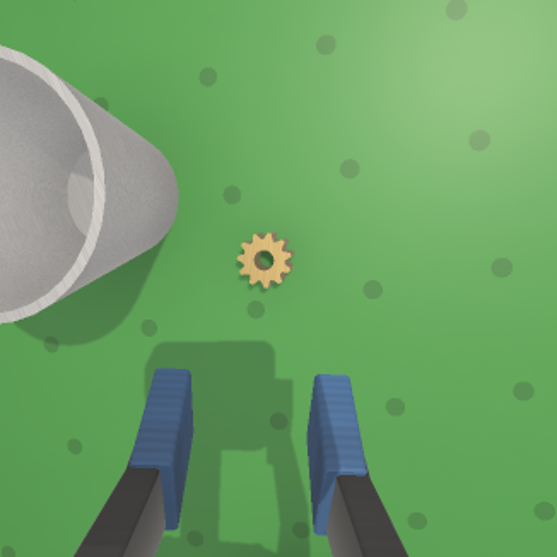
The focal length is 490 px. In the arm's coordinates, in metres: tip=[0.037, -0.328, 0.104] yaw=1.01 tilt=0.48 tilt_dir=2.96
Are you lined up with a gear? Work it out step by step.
Gear: at (257, 263)
Spot straight below the gripper: (296, 321)
Error right in the picture: about -0.016 m
Error up in the picture: about 0.024 m
Picture right, in the arm's axes = (cos(yaw), sin(yaw)) = (cos(1.01), sin(1.01)) = (0.532, 0.847)
Picture up, in the arm's axes = (-sin(yaw), cos(yaw)) = (-0.847, 0.532)
Move = error right * picture right + error up * picture up = -0.016 * (0.532, 0.847) + 0.024 * (-0.847, 0.532) = (-0.029, -0.001) m
Goal = tip + move = (0.037, -0.328) + (-0.029, -0.001) = (0.008, -0.329) m
Length of the move = sqrt((-0.029)^2 + (-0.001)^2) = 0.029 m
Lined up (within 0.02 m)? 0.029 >= 0.02, so no
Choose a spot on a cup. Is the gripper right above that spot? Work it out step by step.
Cup: at (4, 185)
Spot straight below the gripper: (296, 321)
Error right in the picture: about -0.109 m
Error up in the picture: about 0.051 m
Picture right, in the arm's axes = (cos(yaw), sin(yaw)) = (cos(1.01), sin(1.01)) = (0.532, 0.847)
Picture up, in the arm's axes = (-sin(yaw), cos(yaw)) = (-0.847, 0.532)
Move = error right * picture right + error up * picture up = -0.109 * (0.532, 0.847) + 0.051 * (-0.847, 0.532) = (-0.101, -0.065) m
Goal = tip + move = (0.037, -0.328) + (-0.101, -0.065) = (-0.064, -0.393) m
Length of the move = sqrt((-0.101)^2 + (-0.065)^2) = 0.120 m
Lined up (within 0.02 m)? 0.120 >= 0.02, so no
